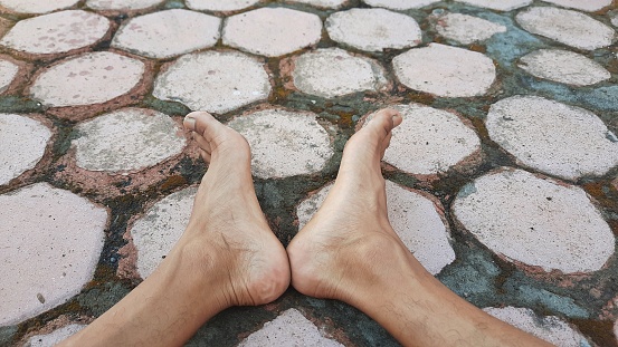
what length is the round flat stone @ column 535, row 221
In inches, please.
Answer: 9.7
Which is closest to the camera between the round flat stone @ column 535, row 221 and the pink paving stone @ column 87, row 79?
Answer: round flat stone
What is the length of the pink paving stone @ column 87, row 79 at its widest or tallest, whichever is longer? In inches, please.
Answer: 8.4
